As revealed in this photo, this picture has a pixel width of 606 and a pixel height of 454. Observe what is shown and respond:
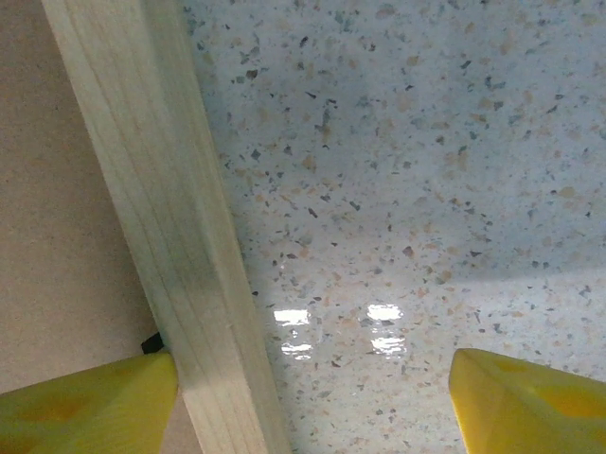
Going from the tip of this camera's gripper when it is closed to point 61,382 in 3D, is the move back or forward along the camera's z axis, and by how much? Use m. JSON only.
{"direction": "back", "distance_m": 0.019}

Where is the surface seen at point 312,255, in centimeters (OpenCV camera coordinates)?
(0.3, 0.7, 10.9)

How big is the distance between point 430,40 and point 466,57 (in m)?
0.010

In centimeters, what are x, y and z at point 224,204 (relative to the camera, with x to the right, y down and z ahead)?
(-2.1, -0.7, 9.8)

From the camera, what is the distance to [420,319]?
0.115m

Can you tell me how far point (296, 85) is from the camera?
94mm

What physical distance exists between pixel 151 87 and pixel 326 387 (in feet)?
0.337

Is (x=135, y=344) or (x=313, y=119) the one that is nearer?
(x=313, y=119)

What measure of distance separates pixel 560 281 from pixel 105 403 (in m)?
0.123

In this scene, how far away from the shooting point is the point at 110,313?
0.116 metres

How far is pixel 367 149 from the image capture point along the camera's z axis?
99 millimetres

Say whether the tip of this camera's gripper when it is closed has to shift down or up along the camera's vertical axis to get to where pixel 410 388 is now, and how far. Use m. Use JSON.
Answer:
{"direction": "down", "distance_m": 0.018}

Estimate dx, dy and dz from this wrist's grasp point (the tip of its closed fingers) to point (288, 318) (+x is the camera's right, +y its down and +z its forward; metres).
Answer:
(-0.006, -0.007, 0.022)

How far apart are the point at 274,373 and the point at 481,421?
0.066m

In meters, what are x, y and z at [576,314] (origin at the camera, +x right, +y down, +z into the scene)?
(0.085, 0.026, 0.115)

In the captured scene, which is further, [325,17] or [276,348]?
[276,348]

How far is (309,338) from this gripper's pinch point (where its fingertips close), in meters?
0.025

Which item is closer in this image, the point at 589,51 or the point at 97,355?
the point at 589,51

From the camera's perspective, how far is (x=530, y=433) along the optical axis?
6.1 cm

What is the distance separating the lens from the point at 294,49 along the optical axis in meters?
0.091

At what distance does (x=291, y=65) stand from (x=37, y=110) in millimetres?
68

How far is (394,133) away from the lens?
98mm

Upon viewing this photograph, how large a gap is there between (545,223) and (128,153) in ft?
0.365

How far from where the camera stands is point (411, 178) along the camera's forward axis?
10.1 cm

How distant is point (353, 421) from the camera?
128mm
